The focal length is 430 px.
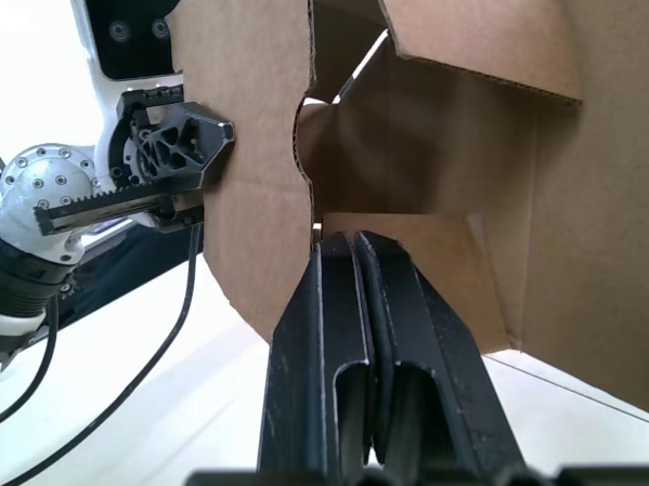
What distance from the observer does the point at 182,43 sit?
0.464 feet

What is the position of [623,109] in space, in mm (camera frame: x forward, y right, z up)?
(80, 57, 25)

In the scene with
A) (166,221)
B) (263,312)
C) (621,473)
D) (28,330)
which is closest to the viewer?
(621,473)

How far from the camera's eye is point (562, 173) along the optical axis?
0.304 ft

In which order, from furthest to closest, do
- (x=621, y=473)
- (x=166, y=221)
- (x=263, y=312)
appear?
(x=166, y=221), (x=263, y=312), (x=621, y=473)

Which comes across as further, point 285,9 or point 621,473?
point 285,9

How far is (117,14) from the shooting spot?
6.47 inches

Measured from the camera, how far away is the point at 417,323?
65mm

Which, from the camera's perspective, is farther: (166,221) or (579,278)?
(166,221)

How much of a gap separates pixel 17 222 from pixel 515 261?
0.770ft

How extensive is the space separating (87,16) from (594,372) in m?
0.201

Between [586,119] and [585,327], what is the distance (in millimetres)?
45

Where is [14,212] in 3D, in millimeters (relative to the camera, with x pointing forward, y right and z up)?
(214, -161, 16)

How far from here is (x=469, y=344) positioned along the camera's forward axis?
6.5 centimetres

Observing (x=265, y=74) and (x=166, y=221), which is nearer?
(x=265, y=74)

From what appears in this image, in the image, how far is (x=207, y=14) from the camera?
0.385 feet

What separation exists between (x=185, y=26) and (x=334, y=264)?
107 millimetres

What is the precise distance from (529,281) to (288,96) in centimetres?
7.5

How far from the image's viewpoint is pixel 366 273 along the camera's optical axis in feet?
0.254

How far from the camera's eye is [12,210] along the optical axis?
0.214 m

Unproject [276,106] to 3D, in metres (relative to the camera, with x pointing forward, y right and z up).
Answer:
(0.095, -0.011, 0.031)

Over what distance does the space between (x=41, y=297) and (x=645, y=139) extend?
283 millimetres

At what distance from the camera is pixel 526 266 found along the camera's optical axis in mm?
110
